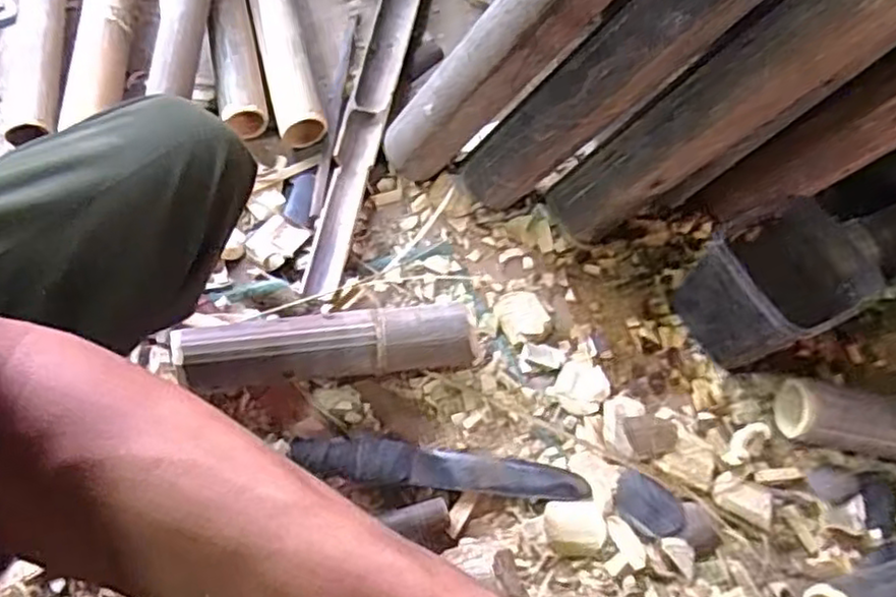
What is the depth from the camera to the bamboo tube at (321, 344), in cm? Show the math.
Opposite edges: (170, 363), (474, 332)
Physical size across the line of sight ≈ 27.3 cm
Size in the image = √((474 − 170)² + (363 − 332)²) = 306 px
Focal length ≈ 710 px
Distance from the camera = focal length × physical size ÷ size in the image = 710 × 27.3 ÷ 306 = 63.3 cm
